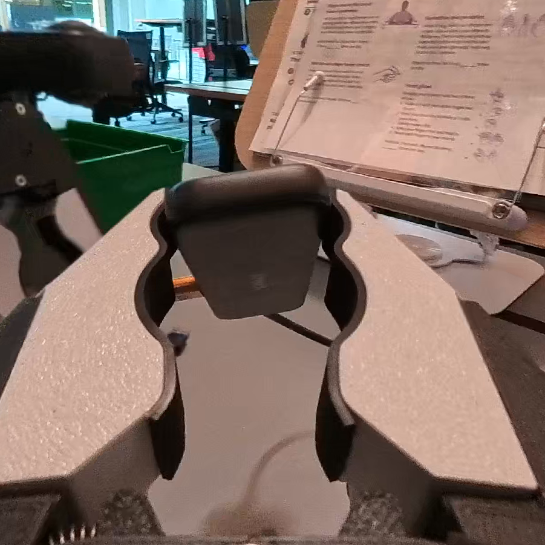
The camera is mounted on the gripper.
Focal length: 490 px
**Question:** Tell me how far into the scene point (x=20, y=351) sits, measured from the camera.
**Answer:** About 8.0 centimetres from the camera.

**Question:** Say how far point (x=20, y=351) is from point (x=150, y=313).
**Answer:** About 2.7 centimetres.

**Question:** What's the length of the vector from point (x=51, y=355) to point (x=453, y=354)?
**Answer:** About 6.6 centimetres, straight-line.

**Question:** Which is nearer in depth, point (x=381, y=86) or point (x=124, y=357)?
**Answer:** Point (x=124, y=357), it seems.

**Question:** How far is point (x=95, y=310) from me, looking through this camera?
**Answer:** Close to 8.8 centimetres.

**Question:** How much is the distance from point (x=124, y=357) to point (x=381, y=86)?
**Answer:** 39.5 centimetres or so.

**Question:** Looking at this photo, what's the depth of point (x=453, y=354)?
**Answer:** Approximately 8.3 centimetres.

